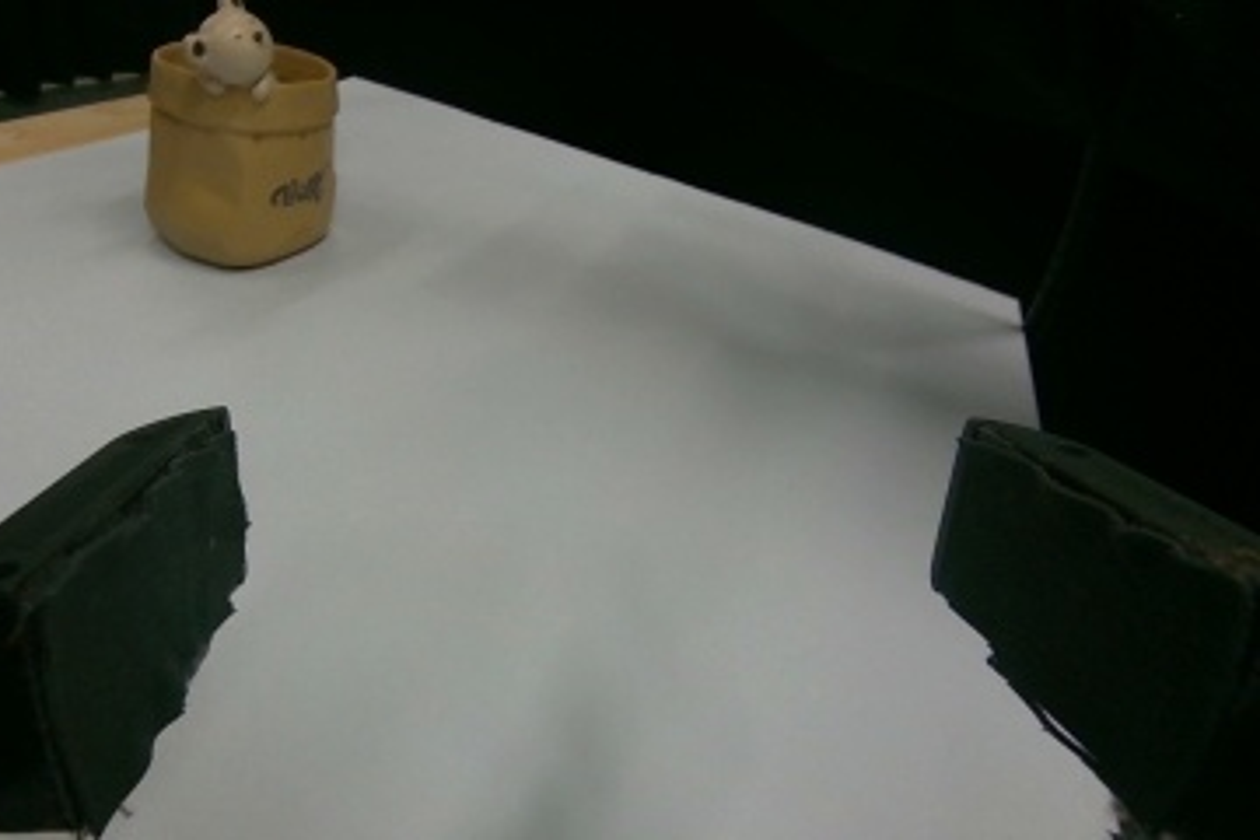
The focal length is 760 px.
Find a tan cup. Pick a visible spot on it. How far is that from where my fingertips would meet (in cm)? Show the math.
Where the fingertips would meet: pixel (582, 471), depth ≈ 11.4 cm
Tan cup: pixel (243, 183), depth ≈ 31.3 cm
Ahead = object depth − fingertip depth = 31.3 − 11.4 = 19.9 cm
Right of the fingertips ≈ -12.3 cm
Down from the fingertips ≈ -10.5 cm
Straight-line distance = √(ahead² + right² + down²) = √(19.9² + (-12.3)² + (-10.5)²) = 25.6 cm
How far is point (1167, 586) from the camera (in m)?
0.064
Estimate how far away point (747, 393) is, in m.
0.332
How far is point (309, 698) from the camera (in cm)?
18.3
